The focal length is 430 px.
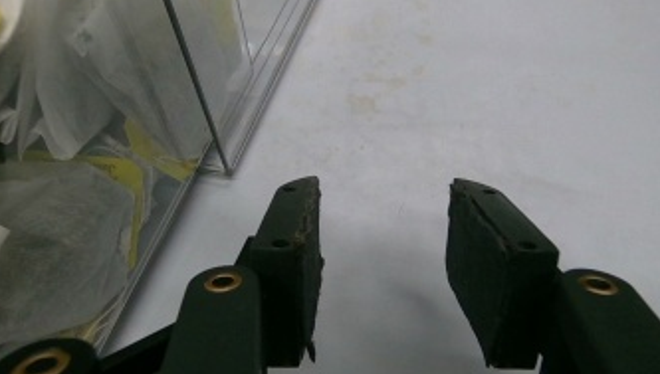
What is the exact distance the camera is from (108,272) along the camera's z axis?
11.0 centimetres

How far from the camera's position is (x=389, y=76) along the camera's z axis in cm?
17.8

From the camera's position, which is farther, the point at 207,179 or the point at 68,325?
the point at 207,179

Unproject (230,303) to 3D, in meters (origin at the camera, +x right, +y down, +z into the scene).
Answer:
(-0.015, 0.017, 0.064)

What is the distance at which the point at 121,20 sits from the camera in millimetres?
97

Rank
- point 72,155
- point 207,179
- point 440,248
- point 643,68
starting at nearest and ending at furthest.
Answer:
point 72,155
point 440,248
point 207,179
point 643,68

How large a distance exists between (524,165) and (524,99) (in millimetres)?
34

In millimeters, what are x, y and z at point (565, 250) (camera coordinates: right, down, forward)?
(71, 19, 126)

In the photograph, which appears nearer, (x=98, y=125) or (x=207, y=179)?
(x=98, y=125)

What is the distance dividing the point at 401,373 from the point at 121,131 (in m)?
0.092

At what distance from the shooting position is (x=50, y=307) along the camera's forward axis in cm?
9.7

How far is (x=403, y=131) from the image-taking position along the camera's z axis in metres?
0.158

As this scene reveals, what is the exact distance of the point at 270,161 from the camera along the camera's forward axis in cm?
15.3

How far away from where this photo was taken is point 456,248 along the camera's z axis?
0.093 m

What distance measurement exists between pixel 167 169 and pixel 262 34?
0.312 ft

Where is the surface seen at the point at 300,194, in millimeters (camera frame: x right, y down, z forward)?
(-6, 2, 93)

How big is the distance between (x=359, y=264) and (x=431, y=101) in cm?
7.6

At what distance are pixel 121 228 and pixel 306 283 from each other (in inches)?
2.43

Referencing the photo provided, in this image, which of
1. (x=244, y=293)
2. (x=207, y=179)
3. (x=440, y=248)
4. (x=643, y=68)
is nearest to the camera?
(x=244, y=293)

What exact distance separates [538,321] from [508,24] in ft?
0.546

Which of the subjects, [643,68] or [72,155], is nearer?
[72,155]

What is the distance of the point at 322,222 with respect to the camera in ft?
0.447

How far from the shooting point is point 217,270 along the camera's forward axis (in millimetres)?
73
